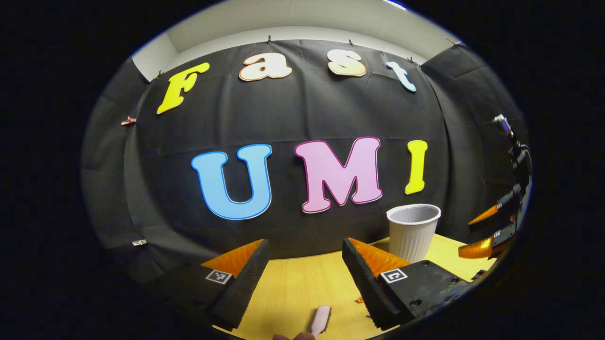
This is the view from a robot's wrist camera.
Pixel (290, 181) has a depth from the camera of 20.7 inches.
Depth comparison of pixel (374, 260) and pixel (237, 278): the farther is pixel (374, 260).
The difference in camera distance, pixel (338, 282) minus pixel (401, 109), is -5.3 inches.
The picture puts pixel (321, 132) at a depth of 20.3 inches.
